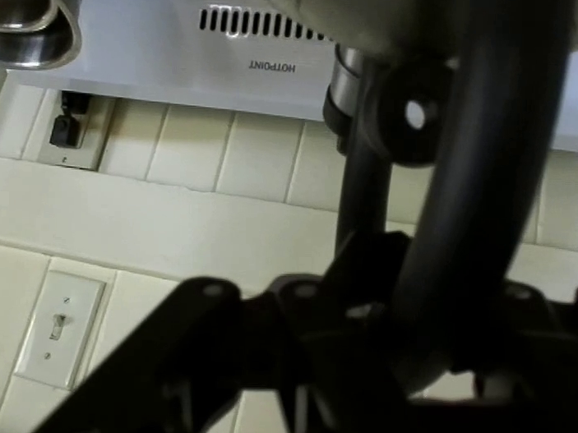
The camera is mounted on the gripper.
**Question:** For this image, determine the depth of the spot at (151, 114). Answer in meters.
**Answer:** The estimated depth of the spot at (151, 114) from the camera is 0.693 meters.

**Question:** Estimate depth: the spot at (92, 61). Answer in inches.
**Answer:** Looking through the camera, the spot at (92, 61) is about 24.0 inches away.

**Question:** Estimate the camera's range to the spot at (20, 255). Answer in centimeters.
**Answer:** In this image, the depth of the spot at (20, 255) is roughly 65.9 centimeters.

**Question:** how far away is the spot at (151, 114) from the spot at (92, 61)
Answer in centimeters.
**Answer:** The spot at (92, 61) and the spot at (151, 114) sit about 10.2 centimeters from each other.

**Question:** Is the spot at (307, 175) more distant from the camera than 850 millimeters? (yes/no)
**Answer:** No

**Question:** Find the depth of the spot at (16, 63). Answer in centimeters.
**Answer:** The spot at (16, 63) appears at a camera distance of 51.3 centimeters.

